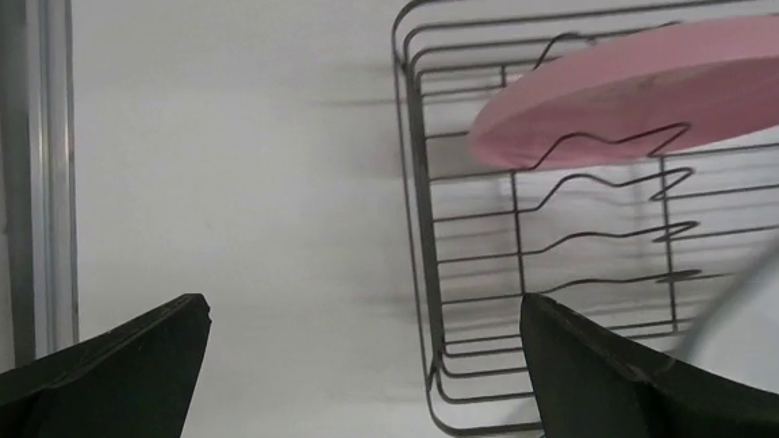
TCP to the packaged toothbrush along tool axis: packaged toothbrush not found
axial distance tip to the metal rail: 254 mm
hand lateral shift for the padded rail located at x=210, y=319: not visible
